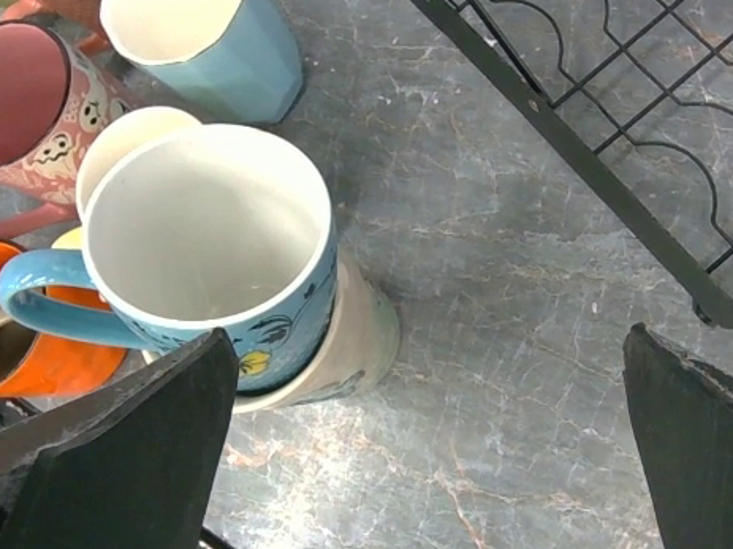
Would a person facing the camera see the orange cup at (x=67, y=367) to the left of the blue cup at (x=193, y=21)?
no
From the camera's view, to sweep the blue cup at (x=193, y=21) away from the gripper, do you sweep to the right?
no
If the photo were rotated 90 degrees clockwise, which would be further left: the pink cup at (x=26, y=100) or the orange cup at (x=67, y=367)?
the orange cup
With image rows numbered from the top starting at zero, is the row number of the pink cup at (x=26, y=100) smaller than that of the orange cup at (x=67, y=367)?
yes
